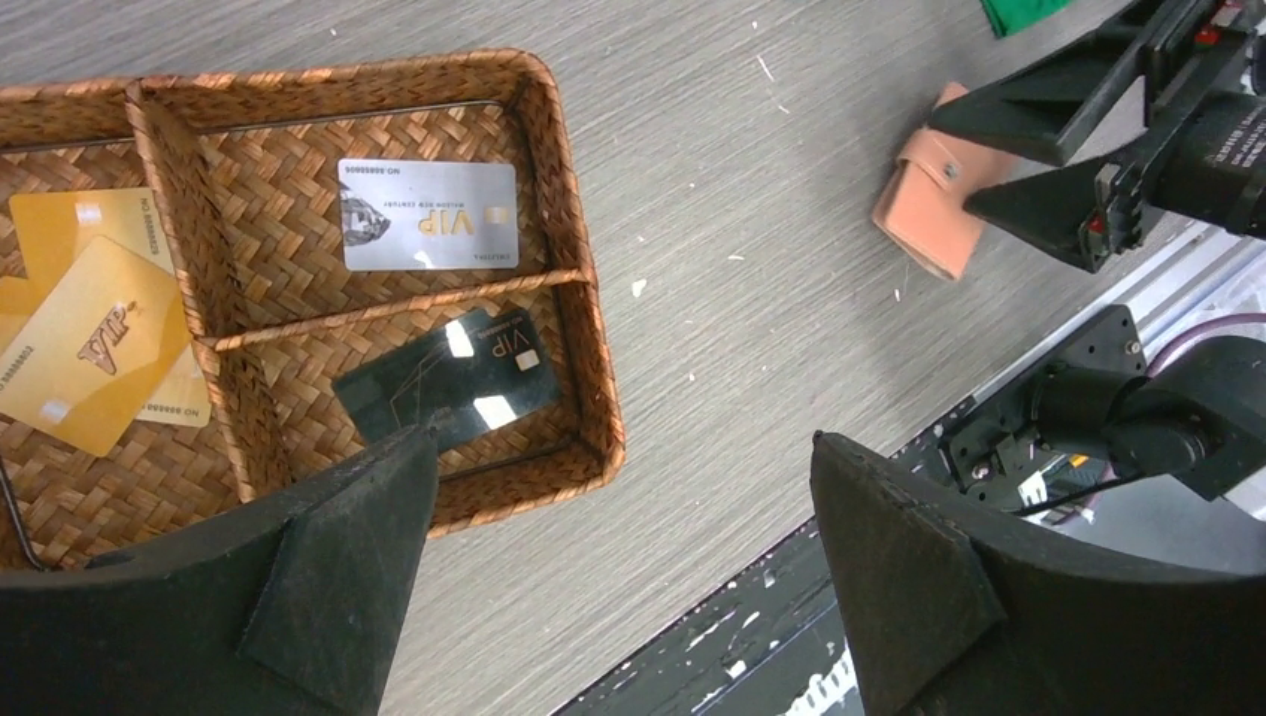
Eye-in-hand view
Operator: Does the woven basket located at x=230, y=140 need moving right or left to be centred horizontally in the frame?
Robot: Right.
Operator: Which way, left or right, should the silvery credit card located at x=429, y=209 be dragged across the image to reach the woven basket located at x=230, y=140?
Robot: Left.
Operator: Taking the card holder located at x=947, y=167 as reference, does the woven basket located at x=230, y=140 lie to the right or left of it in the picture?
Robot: Left.
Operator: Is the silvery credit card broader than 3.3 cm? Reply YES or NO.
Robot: YES.
